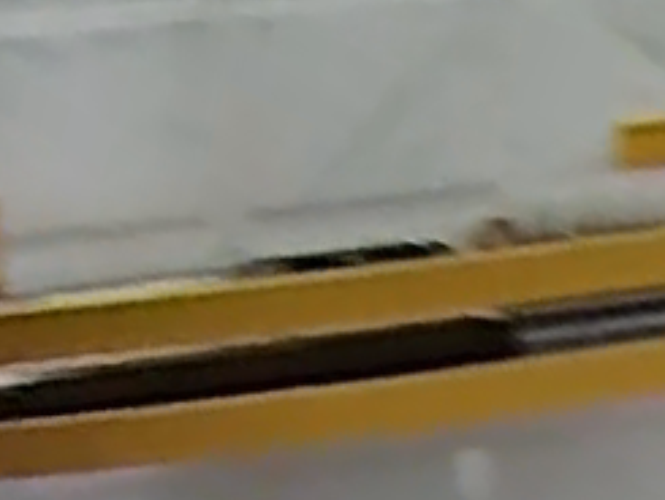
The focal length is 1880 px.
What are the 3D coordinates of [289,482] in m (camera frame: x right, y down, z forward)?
(-0.015, 0.077, 0.626)

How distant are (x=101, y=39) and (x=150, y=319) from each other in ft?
0.399

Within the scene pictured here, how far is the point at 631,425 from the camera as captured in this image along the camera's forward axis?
0.650 meters

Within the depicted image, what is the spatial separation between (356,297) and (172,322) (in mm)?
55

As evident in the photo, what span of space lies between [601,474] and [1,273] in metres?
0.219

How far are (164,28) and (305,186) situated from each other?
0.234 feet

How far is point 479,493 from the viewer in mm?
645

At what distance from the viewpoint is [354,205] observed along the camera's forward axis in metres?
0.618

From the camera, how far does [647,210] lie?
0.598m

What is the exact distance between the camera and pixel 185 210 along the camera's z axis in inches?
23.68

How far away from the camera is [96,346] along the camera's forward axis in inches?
19.20

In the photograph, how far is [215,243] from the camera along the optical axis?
610 millimetres

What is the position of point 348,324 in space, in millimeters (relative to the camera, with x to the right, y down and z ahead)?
(4, 21, 526)

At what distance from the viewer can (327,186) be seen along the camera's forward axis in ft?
2.013

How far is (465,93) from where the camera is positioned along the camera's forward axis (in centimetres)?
61.7

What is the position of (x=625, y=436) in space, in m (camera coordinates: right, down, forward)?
(0.100, 0.064, 0.650)
